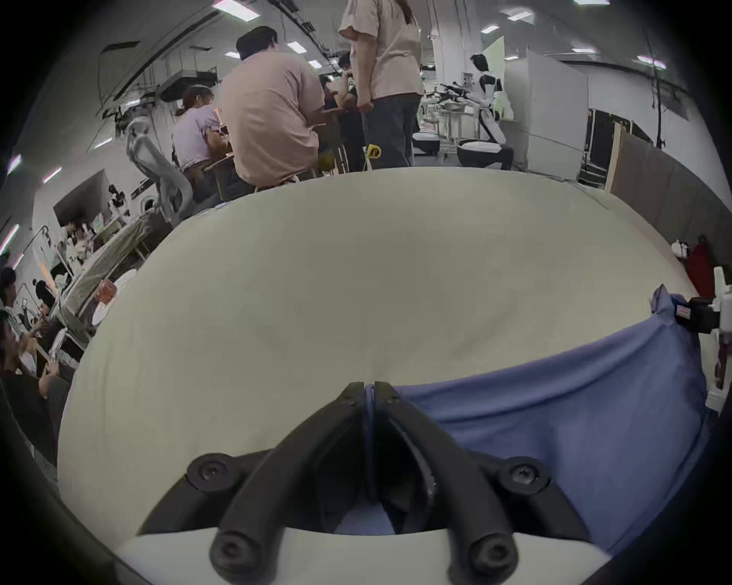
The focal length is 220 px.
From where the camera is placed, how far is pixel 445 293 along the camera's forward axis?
0.23m

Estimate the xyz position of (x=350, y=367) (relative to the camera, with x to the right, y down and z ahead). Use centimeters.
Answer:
(-1.3, 6.4, 18.1)

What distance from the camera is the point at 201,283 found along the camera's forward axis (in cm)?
30.9

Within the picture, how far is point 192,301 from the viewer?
10.99 inches

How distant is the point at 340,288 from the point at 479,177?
0.56 metres

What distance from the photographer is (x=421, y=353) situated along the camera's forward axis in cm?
18.3

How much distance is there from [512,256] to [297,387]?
0.31 meters

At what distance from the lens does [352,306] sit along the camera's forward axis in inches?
9.09

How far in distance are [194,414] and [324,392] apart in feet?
0.48

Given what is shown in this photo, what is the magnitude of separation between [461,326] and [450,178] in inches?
19.58

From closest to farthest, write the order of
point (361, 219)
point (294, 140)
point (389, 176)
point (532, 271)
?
1. point (532, 271)
2. point (361, 219)
3. point (389, 176)
4. point (294, 140)

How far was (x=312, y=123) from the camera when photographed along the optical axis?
84.7 centimetres

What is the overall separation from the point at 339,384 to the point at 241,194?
1.42m

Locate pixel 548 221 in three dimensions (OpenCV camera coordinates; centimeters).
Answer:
(36.9, -14.7, 32.4)

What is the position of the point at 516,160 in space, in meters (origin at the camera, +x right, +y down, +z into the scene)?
(2.100, -1.869, 2.193)

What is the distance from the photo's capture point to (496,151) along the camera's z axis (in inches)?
73.65

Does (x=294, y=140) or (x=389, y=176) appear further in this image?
(x=294, y=140)

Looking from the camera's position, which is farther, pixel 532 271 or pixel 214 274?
pixel 214 274

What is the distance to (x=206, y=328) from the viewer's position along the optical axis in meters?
0.23

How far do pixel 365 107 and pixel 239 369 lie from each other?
101.9 centimetres

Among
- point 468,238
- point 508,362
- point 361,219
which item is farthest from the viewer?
point 361,219

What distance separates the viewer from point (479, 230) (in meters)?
0.31

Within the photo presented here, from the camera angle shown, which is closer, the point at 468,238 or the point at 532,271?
the point at 532,271
